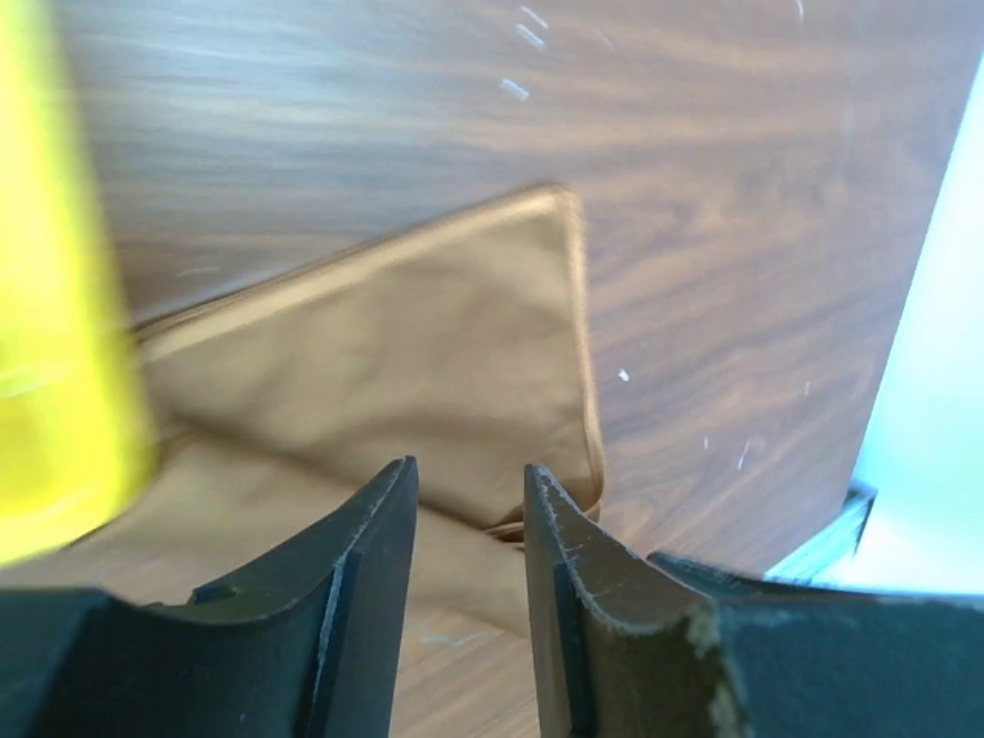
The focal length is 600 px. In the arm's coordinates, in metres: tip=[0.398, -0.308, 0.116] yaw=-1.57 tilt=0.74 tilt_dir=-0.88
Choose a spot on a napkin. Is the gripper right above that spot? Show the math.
Napkin: at (400, 354)
Going straight down, the gripper lands at: (321, 352)
Gap right in the picture ≈ 0.032 m
Gap up in the picture ≈ -0.008 m
Picture right, in the arm's axes = (cos(yaw), sin(yaw)) = (cos(-1.57), sin(-1.57)) = (0.001, -1.000)
Picture up, in the arm's axes = (-sin(yaw), cos(yaw)) = (1.000, 0.001)
Move = gap right × picture right + gap up × picture up = 0.032 × (0.001, -1.000) + (-0.008) × (1.000, 0.001) = (-0.008, -0.032) m
Target = tip + move = (0.398, -0.308) + (-0.008, -0.032) = (0.390, -0.340) m
Distance to move = √((-0.008)² + (-0.032)²) = 0.033 m
Lined up (within 0.02 m)? 0.033 ≥ 0.02, so no
